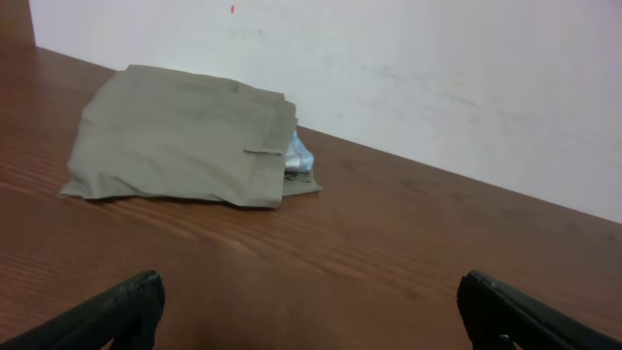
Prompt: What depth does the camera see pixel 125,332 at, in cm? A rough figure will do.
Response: 8cm

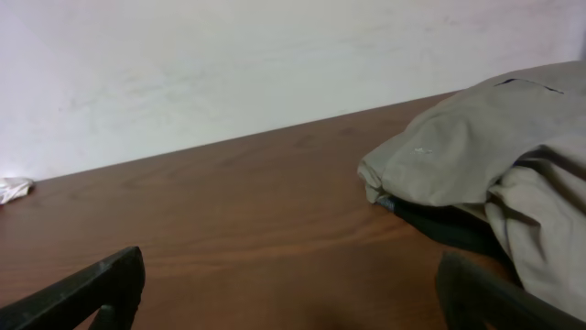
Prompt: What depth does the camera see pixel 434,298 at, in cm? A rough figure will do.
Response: 25cm

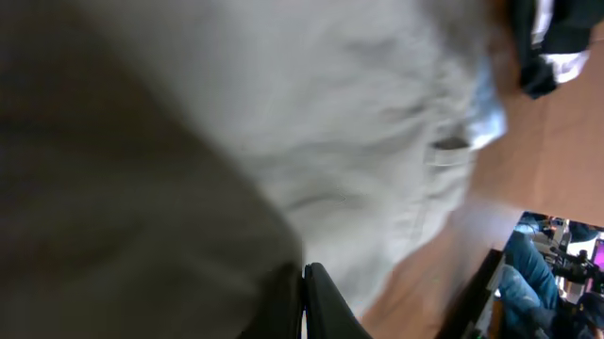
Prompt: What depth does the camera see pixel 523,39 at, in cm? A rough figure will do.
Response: 37cm

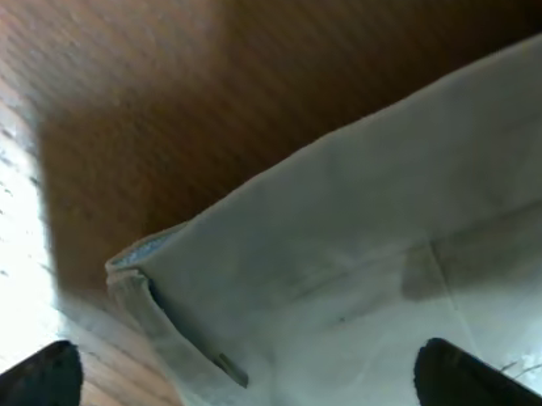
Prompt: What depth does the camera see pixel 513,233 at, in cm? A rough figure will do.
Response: 15cm

